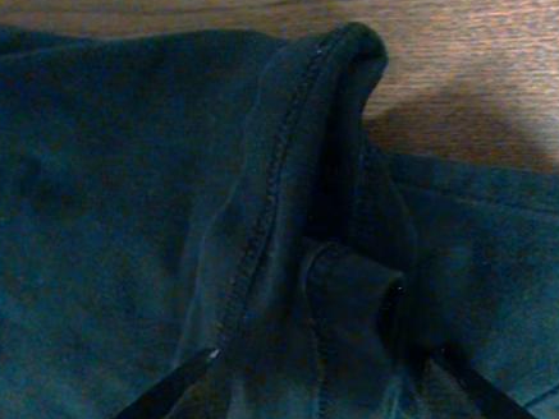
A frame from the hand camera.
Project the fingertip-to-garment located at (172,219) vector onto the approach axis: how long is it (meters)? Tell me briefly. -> Looks like 0.022 m.
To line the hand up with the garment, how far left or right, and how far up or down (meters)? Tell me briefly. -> 0.038 m left and 0.028 m up, roughly.
